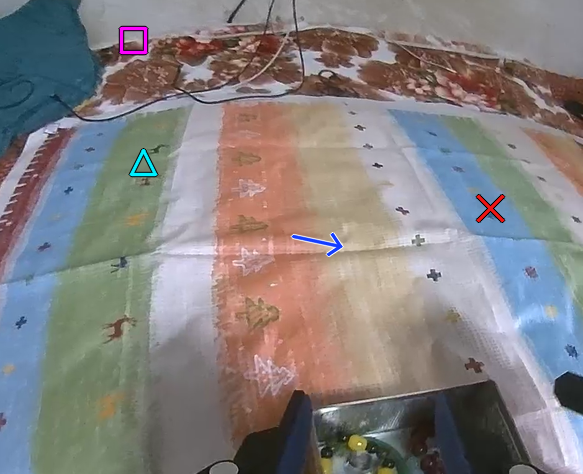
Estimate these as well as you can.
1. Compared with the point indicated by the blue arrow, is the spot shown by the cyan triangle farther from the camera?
yes
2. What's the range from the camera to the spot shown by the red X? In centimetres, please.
49.5 cm
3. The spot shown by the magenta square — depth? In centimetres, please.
88.1 cm
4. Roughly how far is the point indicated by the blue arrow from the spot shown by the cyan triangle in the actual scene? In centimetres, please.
32.5 cm
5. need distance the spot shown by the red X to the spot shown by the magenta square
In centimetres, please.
96.3 cm
